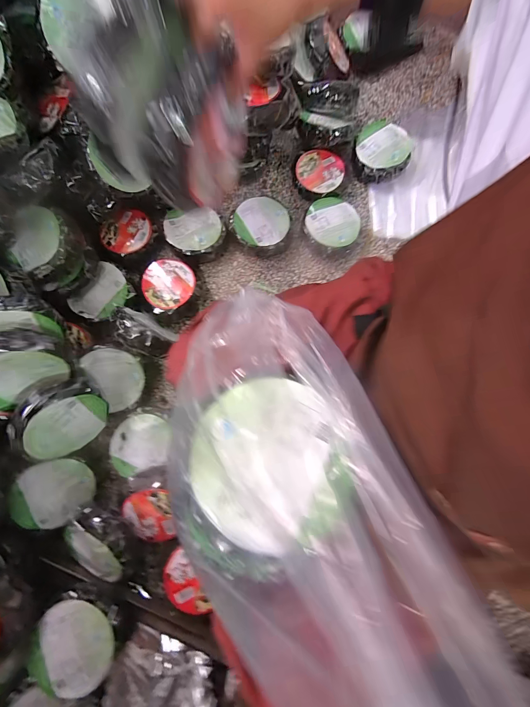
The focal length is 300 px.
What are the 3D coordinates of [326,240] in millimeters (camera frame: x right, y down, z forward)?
(171, -314, 823)

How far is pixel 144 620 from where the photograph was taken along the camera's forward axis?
1.996 ft

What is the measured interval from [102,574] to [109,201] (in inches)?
34.79

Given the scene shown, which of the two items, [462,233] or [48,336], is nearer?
[462,233]

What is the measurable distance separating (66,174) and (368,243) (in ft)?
2.654

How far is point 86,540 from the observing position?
591 mm

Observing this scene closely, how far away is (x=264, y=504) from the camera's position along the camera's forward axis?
261 mm

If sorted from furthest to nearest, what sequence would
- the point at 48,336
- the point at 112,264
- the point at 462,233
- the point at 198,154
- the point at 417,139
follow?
the point at 417,139
the point at 112,264
the point at 48,336
the point at 198,154
the point at 462,233

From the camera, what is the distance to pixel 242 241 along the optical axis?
83.6cm

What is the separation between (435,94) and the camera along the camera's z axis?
96.9 centimetres

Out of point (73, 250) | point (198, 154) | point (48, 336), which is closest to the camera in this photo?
point (198, 154)

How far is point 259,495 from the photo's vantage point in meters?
0.266

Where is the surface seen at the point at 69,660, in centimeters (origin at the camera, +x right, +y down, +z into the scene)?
(-36.0, 56.7, 54.6)

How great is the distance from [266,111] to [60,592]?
110.7 cm

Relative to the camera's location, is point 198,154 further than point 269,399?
Yes

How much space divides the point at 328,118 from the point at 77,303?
0.886 meters

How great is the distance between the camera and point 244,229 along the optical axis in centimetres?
83.0

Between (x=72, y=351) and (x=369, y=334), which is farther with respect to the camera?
(x=72, y=351)

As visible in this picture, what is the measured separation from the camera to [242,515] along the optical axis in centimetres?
25.4

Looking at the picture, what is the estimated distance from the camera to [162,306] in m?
0.785

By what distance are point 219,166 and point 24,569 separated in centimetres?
81.2

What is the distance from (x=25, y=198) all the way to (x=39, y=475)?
1.935 feet

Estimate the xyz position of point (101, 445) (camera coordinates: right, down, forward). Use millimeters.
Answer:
(-413, 231, 745)
